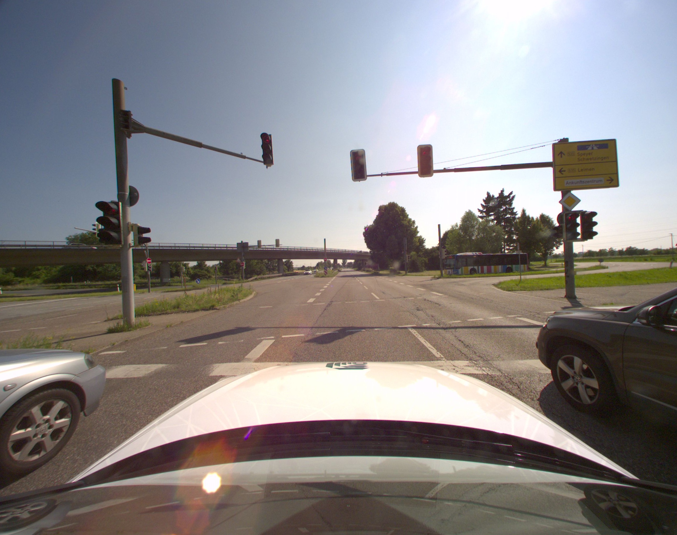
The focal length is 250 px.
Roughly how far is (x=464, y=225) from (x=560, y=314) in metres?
46.5

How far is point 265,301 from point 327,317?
17.6ft

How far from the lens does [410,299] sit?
11.5 meters

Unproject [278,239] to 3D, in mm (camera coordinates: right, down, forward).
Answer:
(-10653, -4314, 41911)

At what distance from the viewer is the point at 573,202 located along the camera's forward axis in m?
10.7

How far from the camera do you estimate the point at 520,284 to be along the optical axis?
17.4 metres

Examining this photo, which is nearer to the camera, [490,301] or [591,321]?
[591,321]

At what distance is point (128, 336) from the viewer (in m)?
6.09

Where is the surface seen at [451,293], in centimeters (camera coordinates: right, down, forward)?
(578, 145, 1347)

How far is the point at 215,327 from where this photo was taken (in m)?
6.80

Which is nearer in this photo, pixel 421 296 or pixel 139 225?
pixel 139 225

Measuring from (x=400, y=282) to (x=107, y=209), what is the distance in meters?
21.1

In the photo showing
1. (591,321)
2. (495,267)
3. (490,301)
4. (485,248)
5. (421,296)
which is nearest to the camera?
(591,321)

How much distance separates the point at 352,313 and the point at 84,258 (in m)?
53.1

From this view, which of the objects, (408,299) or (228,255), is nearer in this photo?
(408,299)

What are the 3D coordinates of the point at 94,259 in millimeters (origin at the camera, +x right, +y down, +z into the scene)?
(-40921, -1052, 41643)

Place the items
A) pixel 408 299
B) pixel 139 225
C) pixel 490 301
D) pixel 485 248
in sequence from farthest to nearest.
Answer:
1. pixel 485 248
2. pixel 408 299
3. pixel 490 301
4. pixel 139 225

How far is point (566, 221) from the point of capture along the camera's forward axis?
10.6 metres

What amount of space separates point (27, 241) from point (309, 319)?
50.2 meters

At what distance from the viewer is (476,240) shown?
46.8 meters

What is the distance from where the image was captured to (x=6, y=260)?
1392 inches

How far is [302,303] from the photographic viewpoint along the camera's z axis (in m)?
11.2

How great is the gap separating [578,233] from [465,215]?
3992cm
